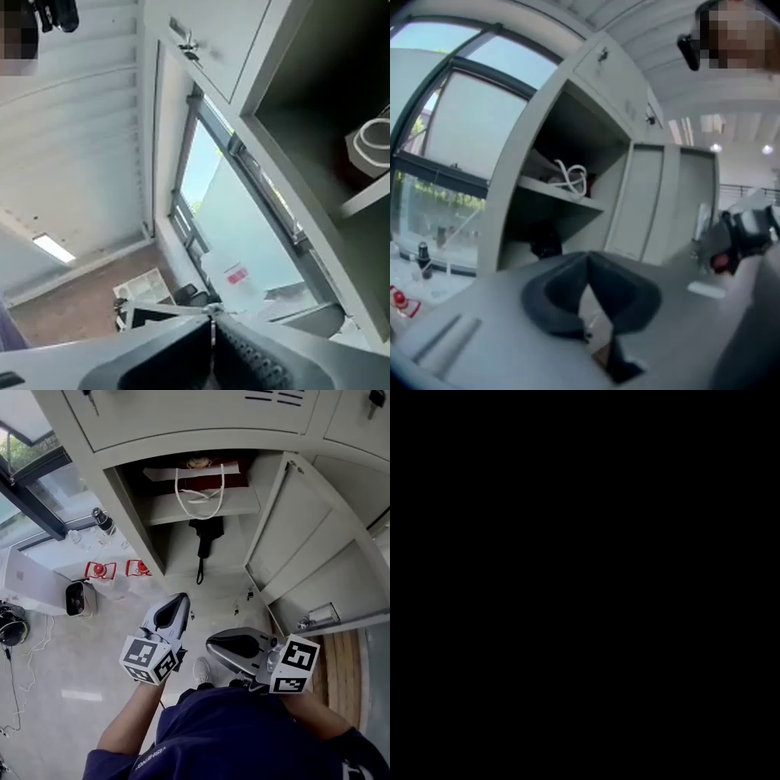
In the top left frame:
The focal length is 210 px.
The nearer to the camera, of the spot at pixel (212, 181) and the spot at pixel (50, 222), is the spot at pixel (212, 181).
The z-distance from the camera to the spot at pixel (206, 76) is 0.4 m.
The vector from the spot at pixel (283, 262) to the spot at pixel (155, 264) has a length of 3.0 m.
